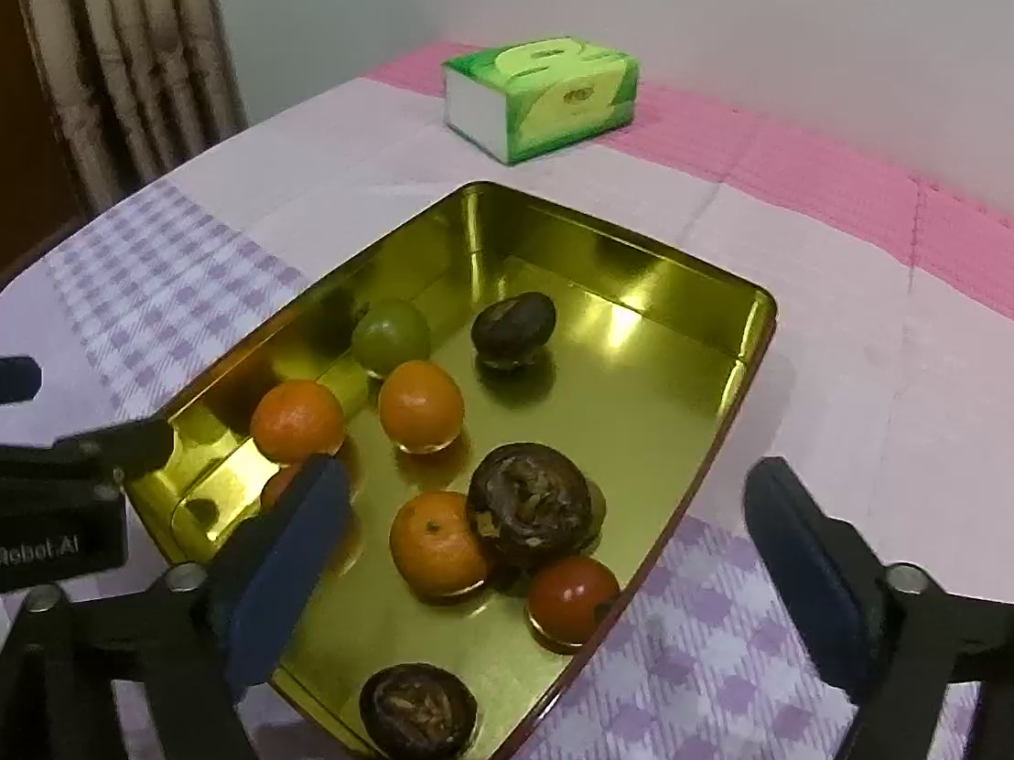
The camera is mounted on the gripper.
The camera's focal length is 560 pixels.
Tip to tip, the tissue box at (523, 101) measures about 162mm.
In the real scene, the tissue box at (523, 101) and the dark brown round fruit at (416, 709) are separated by 370mm, point to point.
